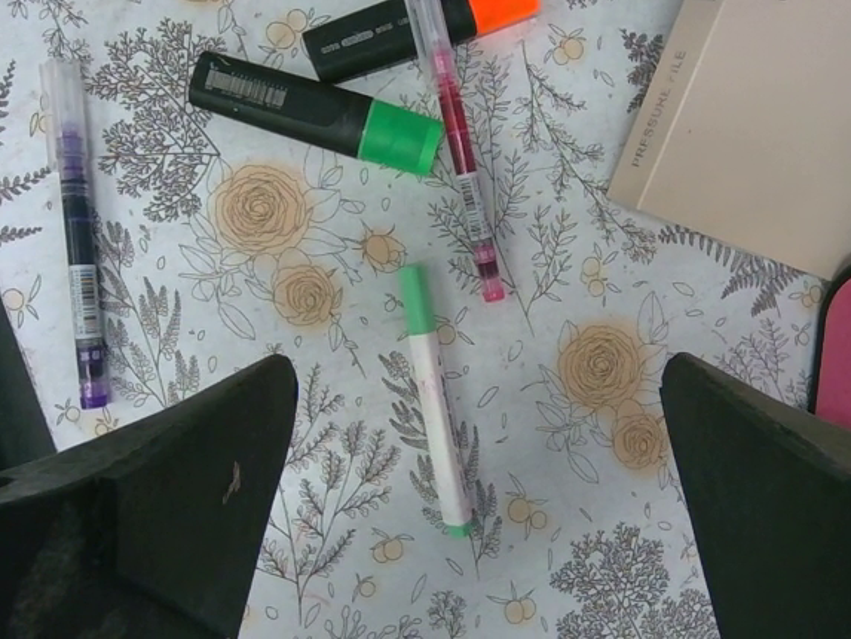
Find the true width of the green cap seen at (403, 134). ~0.031 meters
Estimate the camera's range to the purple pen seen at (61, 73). ~0.254 meters
